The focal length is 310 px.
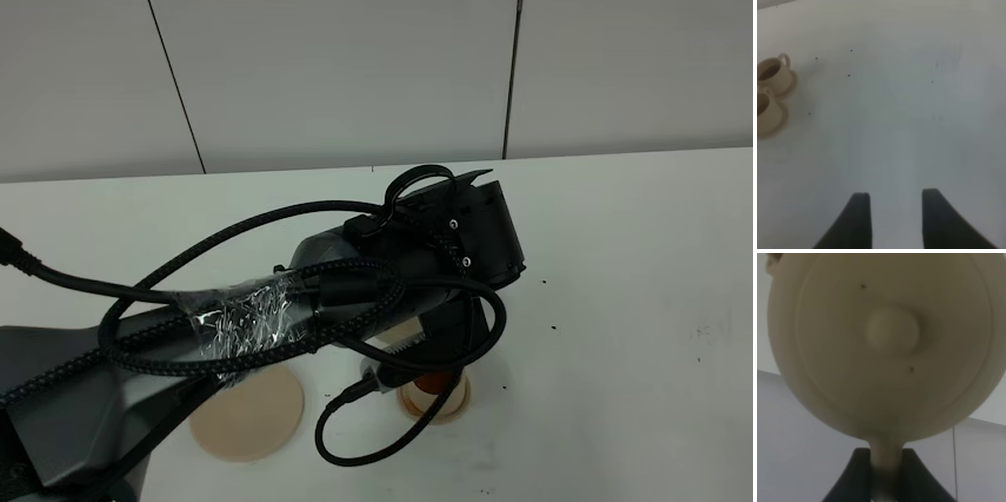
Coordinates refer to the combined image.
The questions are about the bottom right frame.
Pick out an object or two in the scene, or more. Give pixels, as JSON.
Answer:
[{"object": "teapot", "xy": [892, 341]}]

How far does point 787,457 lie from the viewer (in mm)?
419

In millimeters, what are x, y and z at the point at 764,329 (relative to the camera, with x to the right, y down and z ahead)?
(-119, -49, 320)

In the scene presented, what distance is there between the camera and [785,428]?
41.0cm

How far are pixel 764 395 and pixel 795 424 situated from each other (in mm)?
54

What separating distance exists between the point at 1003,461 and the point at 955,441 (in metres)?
0.08

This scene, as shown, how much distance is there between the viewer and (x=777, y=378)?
0.39 metres

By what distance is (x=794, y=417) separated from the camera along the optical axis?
1.343ft

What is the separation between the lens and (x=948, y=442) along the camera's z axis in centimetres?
42.6

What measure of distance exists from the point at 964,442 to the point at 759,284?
1.036 ft

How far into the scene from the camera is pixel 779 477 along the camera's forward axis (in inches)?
16.48

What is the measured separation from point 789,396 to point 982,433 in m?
0.26

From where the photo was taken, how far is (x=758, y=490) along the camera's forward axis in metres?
0.41

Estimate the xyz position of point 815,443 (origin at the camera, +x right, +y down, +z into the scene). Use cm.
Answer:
(-8.9, 8.9, 42.6)

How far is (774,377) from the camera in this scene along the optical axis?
0.39 m
